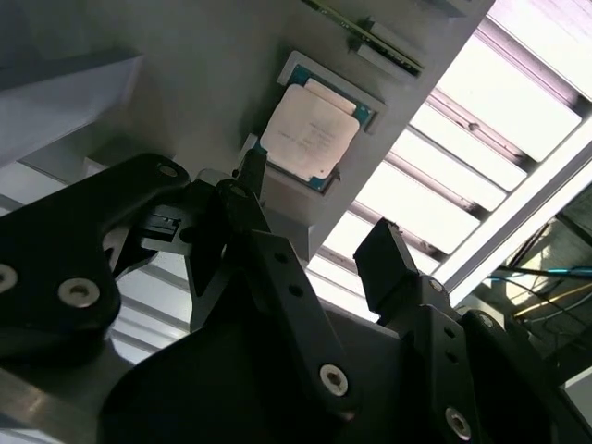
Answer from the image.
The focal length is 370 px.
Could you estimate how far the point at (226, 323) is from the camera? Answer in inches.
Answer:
Approximately 3.0 inches
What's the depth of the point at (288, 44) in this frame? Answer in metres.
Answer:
Approximately 0.185 metres
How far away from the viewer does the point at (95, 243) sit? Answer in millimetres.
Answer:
Approximately 71 millimetres
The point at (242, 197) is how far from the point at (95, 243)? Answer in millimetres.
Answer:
Approximately 47 millimetres
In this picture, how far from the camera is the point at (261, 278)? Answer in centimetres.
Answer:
Approximately 8.0 centimetres
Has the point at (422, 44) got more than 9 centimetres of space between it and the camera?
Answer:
Yes
